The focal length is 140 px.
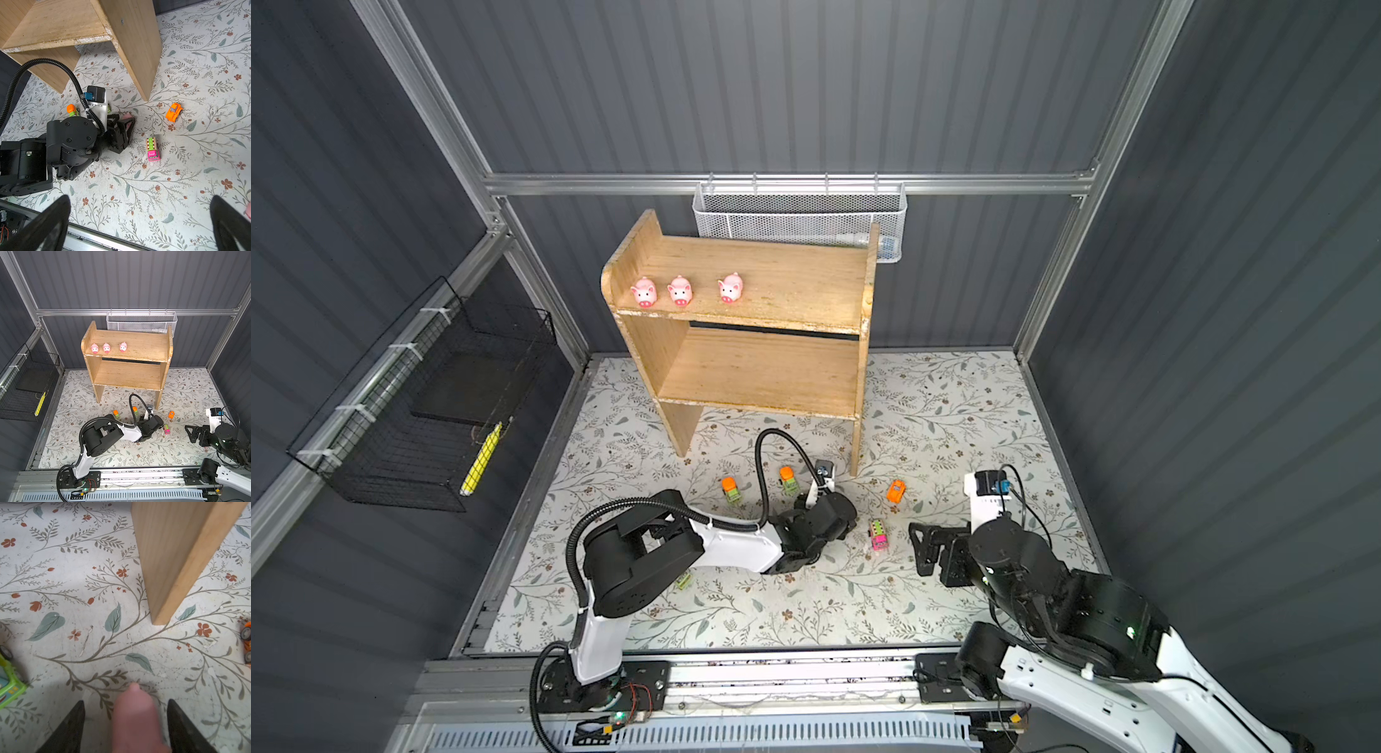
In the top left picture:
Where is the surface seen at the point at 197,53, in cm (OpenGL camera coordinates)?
(22.2, 20.6, -40.4)

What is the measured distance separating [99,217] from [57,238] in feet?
1.02

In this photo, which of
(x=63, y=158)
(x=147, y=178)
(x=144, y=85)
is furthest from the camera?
(x=144, y=85)

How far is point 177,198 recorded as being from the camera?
29.7 centimetres

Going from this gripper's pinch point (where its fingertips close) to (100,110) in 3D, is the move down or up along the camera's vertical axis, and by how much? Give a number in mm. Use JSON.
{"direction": "up", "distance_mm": 78}

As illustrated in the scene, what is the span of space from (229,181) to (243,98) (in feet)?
0.62

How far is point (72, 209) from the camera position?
39.8 cm

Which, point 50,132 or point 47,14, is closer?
point 50,132

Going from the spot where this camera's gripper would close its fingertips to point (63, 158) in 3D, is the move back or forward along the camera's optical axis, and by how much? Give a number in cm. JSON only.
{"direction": "forward", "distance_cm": 14.1}

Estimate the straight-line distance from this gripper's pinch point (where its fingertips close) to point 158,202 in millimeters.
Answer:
252

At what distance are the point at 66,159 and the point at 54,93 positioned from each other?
480 millimetres

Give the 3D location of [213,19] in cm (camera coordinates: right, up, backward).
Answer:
(28.9, 32.8, -42.7)

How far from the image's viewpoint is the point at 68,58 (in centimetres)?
61.1

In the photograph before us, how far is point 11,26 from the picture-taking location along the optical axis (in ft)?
1.46

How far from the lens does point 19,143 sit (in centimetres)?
25.7

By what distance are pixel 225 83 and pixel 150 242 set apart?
39.1cm

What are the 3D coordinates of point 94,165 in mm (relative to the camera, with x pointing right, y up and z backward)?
(-86, -106, -419)

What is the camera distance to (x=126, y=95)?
0.46 meters

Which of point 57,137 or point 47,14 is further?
point 47,14

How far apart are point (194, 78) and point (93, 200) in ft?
1.37

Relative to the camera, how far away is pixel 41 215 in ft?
0.26

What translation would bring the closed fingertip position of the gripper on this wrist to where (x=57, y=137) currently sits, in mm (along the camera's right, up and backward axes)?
(-105, 32, -121)

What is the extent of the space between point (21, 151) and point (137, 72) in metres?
0.27

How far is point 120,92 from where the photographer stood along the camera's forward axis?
1.579 feet

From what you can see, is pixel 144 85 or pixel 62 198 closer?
pixel 62 198

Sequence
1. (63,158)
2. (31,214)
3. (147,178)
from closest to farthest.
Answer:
(63,158)
(147,178)
(31,214)

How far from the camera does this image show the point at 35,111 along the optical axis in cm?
64.2
